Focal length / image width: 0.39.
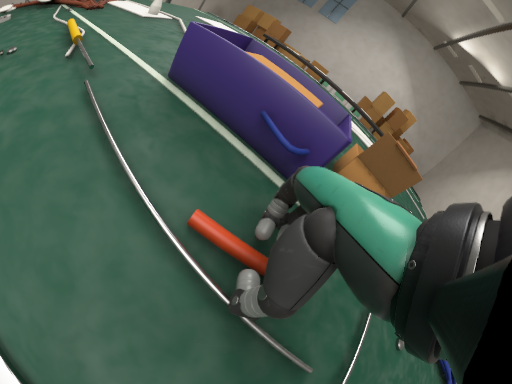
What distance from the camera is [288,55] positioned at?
4.31 meters

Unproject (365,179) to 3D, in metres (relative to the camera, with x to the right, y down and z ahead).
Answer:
(0.259, -0.030, 0.417)

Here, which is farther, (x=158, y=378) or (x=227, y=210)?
(x=227, y=210)

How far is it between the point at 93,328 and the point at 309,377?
22.9 cm

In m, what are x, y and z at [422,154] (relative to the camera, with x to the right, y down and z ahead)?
(5.610, -1.264, 4.912)

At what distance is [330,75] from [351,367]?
673.3 centimetres

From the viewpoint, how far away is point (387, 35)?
11.904ft

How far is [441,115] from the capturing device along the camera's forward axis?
13.020 feet

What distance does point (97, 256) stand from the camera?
127 mm

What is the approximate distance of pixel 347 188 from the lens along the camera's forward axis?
3.80 inches

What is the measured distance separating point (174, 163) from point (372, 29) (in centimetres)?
697.5

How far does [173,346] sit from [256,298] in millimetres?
90

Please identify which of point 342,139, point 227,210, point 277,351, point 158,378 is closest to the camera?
point 158,378

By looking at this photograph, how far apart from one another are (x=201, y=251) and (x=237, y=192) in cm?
10.0

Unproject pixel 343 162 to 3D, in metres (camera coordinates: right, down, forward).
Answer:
(0.219, -0.074, 0.458)

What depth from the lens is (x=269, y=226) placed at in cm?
21.1

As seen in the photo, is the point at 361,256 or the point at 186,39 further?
the point at 186,39

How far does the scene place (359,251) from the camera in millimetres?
69

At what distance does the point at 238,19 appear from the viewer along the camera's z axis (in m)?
3.85

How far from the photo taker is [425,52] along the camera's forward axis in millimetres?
3273

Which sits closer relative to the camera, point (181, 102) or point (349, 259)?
point (349, 259)

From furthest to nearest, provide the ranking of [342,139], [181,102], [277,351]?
[181,102] > [342,139] > [277,351]

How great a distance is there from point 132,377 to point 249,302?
0.403 feet
